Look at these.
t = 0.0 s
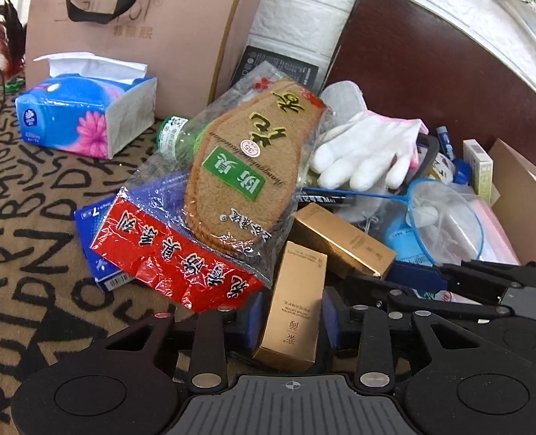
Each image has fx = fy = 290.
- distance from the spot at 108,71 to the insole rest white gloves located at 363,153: 0.27 m
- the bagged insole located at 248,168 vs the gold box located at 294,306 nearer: the gold box
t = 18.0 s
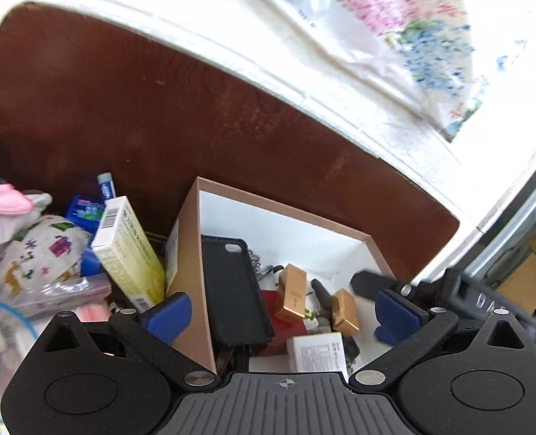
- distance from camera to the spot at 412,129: 0.41 m
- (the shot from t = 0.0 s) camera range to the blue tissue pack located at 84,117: 0.21 m
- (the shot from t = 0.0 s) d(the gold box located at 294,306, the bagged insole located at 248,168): 0.10 m
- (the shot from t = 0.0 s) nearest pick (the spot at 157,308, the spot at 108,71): the spot at 157,308
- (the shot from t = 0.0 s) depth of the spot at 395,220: 0.24 m
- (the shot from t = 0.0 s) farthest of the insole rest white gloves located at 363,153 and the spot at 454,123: the spot at 454,123
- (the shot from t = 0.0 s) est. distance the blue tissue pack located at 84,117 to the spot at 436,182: 0.34 m
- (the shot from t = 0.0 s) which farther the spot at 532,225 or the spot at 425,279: the spot at 532,225
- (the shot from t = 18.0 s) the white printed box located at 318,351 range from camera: 0.31 m
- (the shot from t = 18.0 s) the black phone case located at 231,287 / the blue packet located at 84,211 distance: 0.19 m
